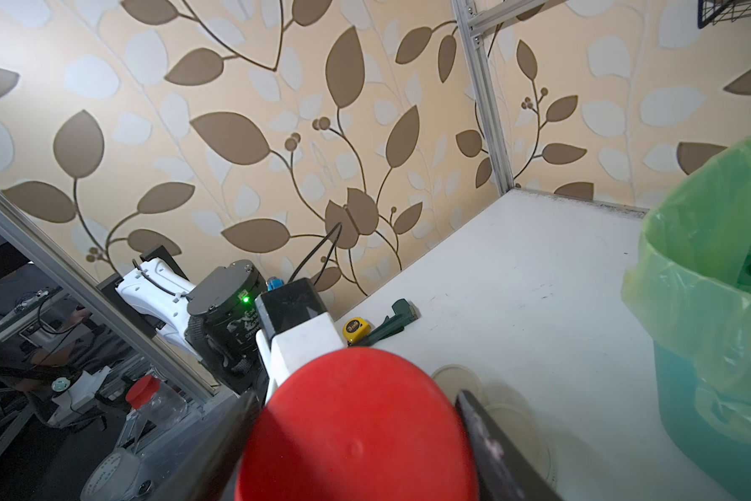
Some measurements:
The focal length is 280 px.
Is the mint-green bin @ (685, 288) less than 0.5 meters from the gripper's fingertips? Answer: yes
I want to know the distance between the gripper fingertips and the red lid @ (359, 436). (Unit: m) Number only. Answer: 0.017
